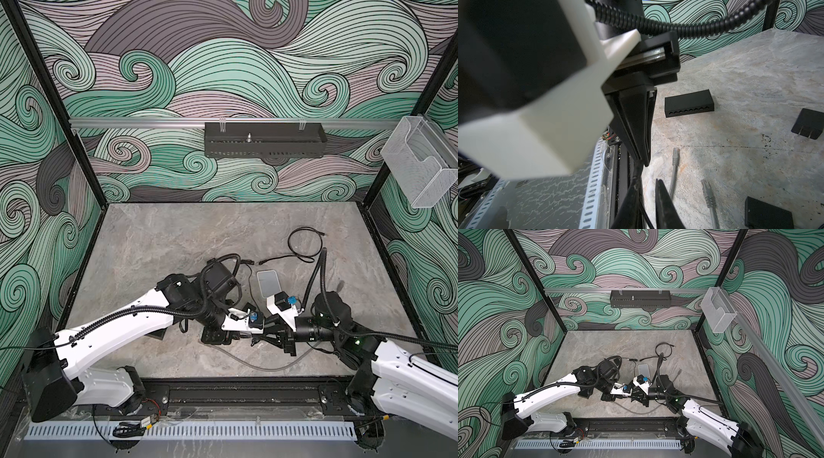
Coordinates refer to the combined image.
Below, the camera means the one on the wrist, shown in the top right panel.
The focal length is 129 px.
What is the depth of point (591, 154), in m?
0.395
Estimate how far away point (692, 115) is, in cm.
38.5
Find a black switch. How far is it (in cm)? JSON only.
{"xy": [688, 101], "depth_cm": 39.4}
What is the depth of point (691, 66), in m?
0.587
